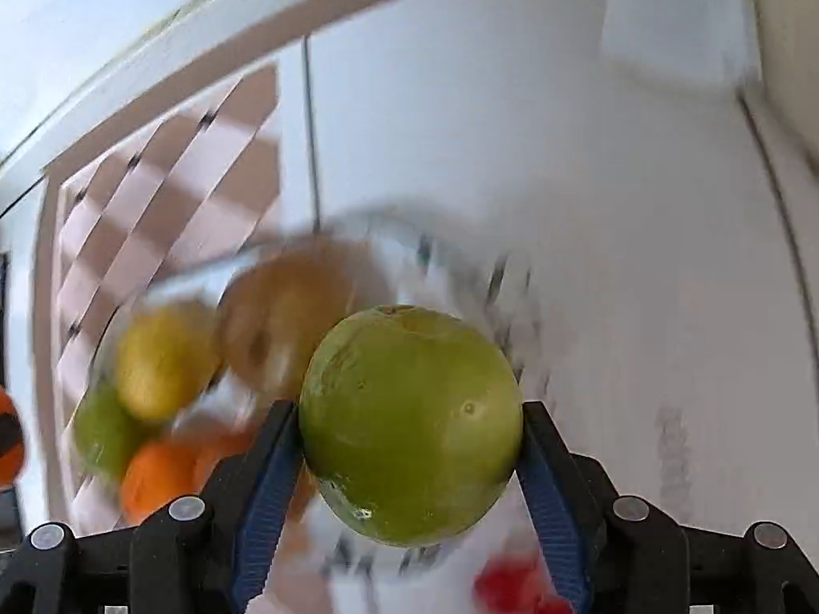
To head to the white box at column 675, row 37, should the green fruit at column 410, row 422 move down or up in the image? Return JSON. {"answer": "up"}
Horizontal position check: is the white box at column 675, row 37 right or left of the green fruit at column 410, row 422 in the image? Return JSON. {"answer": "right"}
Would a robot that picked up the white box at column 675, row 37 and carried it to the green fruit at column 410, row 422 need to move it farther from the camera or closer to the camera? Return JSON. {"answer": "closer"}
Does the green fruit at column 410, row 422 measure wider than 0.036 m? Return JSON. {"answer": true}
